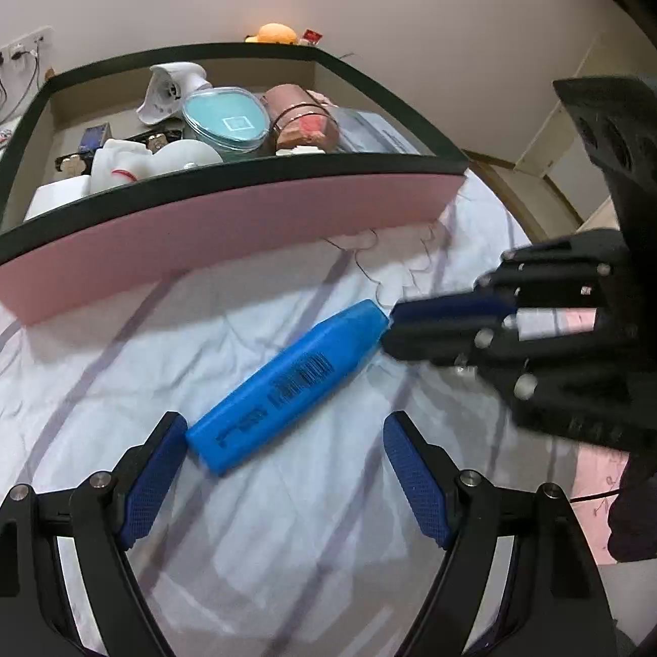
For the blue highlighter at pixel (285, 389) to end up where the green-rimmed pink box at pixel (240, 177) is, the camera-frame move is 1.8 cm left, 8.2 cm up and 0.6 cm back.
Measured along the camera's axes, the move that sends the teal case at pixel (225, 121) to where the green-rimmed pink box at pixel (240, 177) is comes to 1.8 cm right, 6.7 cm down and 4.4 cm back.
